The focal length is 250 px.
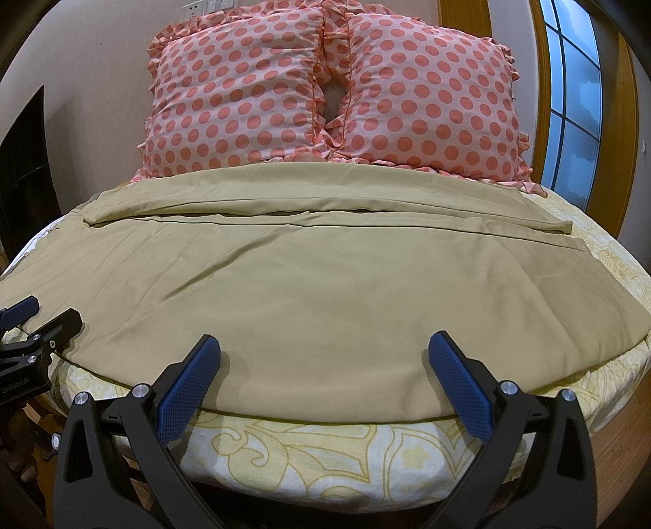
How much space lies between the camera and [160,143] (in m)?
0.43

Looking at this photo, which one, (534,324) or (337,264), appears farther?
(337,264)

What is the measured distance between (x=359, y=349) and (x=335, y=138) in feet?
1.55

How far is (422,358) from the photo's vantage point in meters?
0.11

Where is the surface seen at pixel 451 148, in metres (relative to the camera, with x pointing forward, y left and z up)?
(0.383, -0.232, 0.216)

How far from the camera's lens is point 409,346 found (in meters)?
0.12

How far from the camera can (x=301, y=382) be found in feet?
0.33

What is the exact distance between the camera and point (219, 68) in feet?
1.24

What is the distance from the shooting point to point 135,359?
9.9 centimetres

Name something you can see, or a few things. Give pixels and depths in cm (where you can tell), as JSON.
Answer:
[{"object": "yellow patterned sheet", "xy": [325, 455], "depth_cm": 7.4}, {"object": "window", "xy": [573, 101]}]

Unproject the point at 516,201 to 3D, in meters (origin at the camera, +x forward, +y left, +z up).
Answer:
(0.303, -0.303, 0.102)

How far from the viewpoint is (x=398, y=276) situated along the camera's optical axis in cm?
16.1

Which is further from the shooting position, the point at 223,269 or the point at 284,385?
the point at 223,269

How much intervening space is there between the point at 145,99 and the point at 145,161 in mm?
217

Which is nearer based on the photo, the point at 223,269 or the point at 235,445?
the point at 235,445

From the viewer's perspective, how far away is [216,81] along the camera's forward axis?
38.8cm

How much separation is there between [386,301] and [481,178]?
1.368 feet

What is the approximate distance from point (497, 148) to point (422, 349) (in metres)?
0.47
